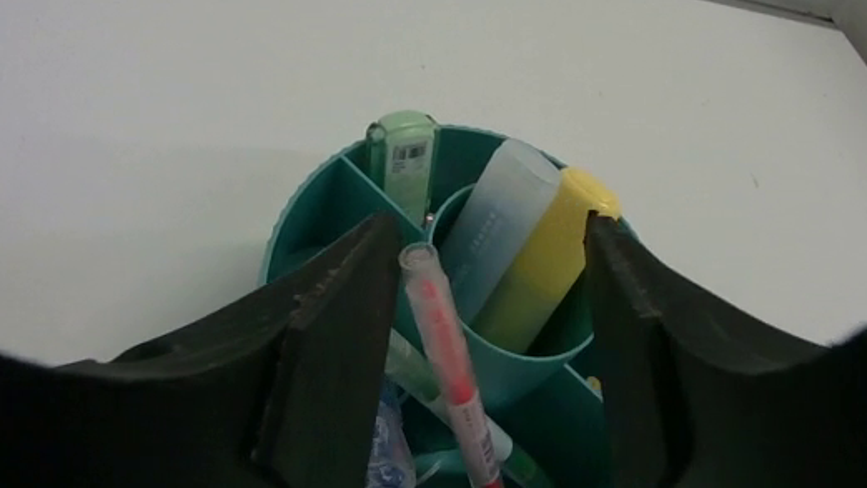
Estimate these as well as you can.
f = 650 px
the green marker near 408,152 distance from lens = 237 mm
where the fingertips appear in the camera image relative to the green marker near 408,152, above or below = below
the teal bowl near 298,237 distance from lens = 226 mm
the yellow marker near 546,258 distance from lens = 218 mm
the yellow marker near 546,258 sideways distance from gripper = 16 mm to the right
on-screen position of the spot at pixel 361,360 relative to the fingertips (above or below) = below
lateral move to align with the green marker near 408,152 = 33 mm to the left
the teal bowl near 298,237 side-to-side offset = 70 mm to the left
